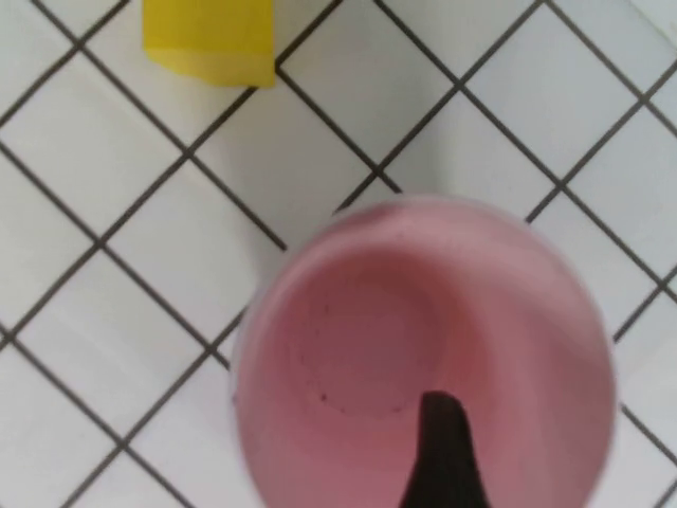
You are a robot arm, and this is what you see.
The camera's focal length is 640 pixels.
What's the z-distance of point (70, 177) from the camera?
a: 15.0 in
b: 9.7 in
c: 6.2 in
d: 4.0 in
b
Q: distance between the cup at pixel (360, 339) and point (70, 177)?
a: 3.3 in
b: 5.0 in
c: 2.2 in
d: 7.5 in
b
In the actual world, point (422, 349) is how far from point (455, 388)?
a: 2.6 in
b: 1.2 in
c: 0.8 in
d: 1.7 in
c
Tell me the distance from the camera to point (149, 298).
a: 5.4 in
b: 9.8 in
b
What's the camera depth reading for the cup at pixel (360, 339)?
a: 9.6 in
b: 5.7 in
a
How far from point (90, 293) is point (149, 298)? (in inches)
0.9 in
Can you tell how far point (455, 388) is from the camera?
a: 43.9 in
b: 15.5 in
c: 26.1 in
d: 9.2 in
d
Tell me the distance from the camera to point (134, 338).
a: 27.1 in
b: 16.3 in
c: 9.8 in
c
